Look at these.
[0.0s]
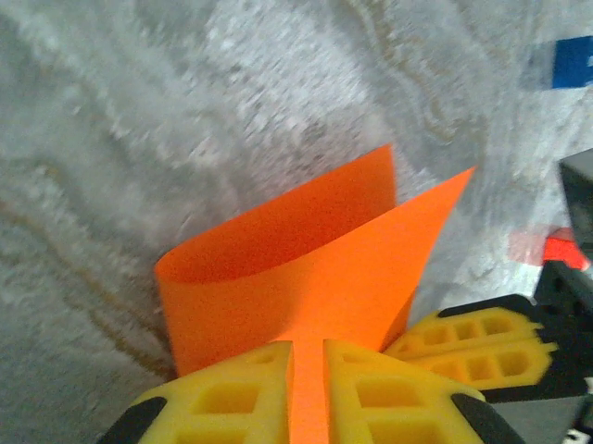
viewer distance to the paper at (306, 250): 11.1 cm
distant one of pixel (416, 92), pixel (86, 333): pixel (416, 92)
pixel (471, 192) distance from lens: 19.1 cm
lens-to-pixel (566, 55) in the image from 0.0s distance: 24.1 cm
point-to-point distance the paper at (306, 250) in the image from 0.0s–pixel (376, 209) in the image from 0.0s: 3.6 cm
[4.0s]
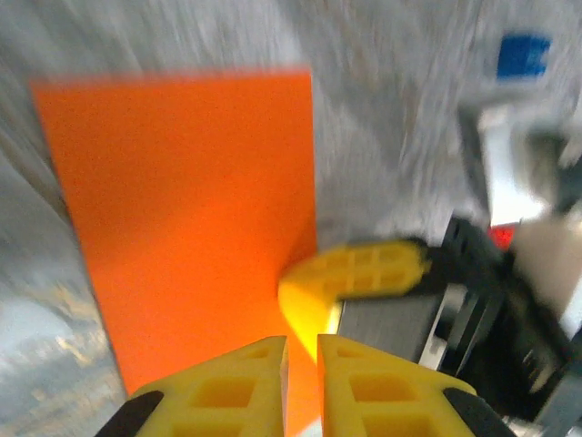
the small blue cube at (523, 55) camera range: 25.4 cm
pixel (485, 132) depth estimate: 11.5 cm
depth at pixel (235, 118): 13.0 cm
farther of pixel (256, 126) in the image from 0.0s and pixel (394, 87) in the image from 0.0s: pixel (394, 87) in the image from 0.0s
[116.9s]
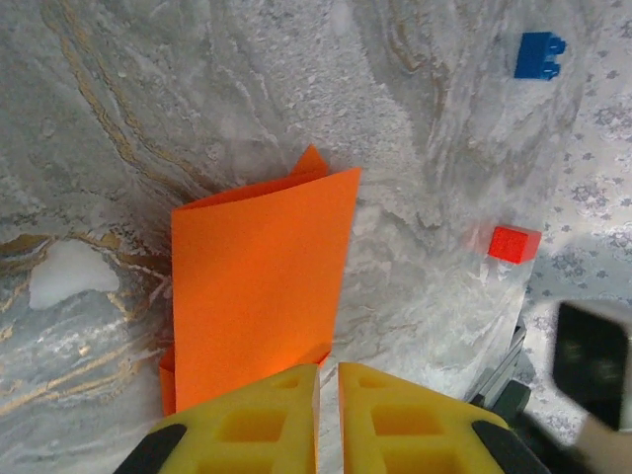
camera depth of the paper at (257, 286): 14.2 cm
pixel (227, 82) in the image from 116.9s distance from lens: 12.0 cm
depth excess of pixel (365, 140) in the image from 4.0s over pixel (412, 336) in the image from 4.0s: 5.1 cm
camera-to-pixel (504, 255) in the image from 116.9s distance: 36.6 cm
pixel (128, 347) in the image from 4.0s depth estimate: 12.5 cm
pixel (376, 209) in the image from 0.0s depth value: 13.2 cm
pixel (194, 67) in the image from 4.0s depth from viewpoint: 11.6 cm
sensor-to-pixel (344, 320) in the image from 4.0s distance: 13.4 cm
